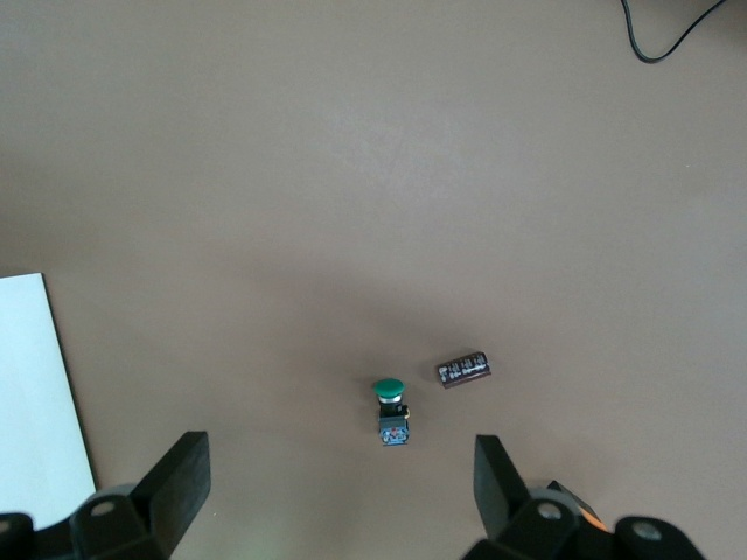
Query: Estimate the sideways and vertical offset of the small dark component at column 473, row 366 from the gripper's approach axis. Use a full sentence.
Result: In the end effector's frame, pointing the fingers straight at the small dark component at column 473, row 366 calls for a shift of 13.4 centimetres right and 9.0 centimetres down.
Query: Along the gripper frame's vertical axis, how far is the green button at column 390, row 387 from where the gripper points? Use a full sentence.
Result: The gripper's vertical error to the green button at column 390, row 387, expressed in its own frame, is 11.9 centimetres down.
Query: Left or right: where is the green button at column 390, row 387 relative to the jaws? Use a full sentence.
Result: Relative to the end effector, the green button at column 390, row 387 falls on the right.
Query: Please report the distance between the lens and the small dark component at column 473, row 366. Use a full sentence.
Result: Along the camera's viewing axis, the small dark component at column 473, row 366 is 55.7 centimetres out.
